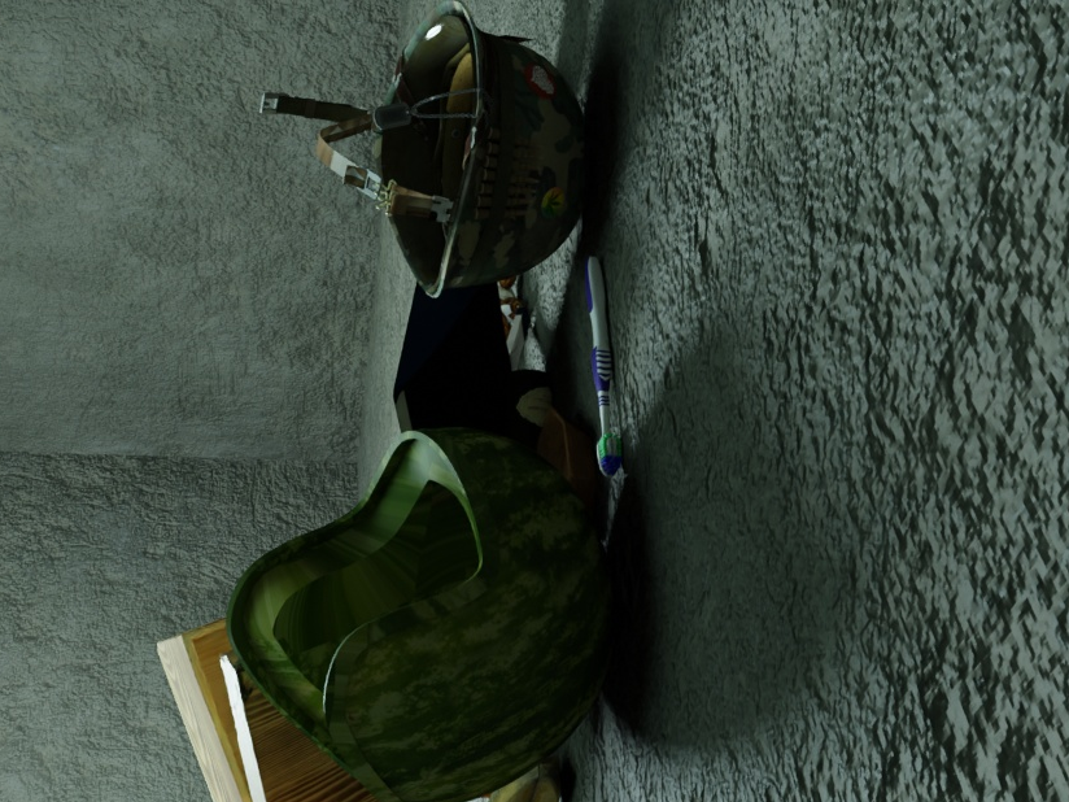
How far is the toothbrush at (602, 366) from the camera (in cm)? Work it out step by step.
Edge pixels: (593, 256), (611, 477)
Real span across the line of sight ~ 16.3 cm
Apparent span = sqrt((611 - 593)**2 + (477 - 256)**2) = 222 px
Focal length ~ 1190 px
Distance from the camera = focal length * real span / apparent span = 1190 * 16.3 / 222 = 87.4 cm
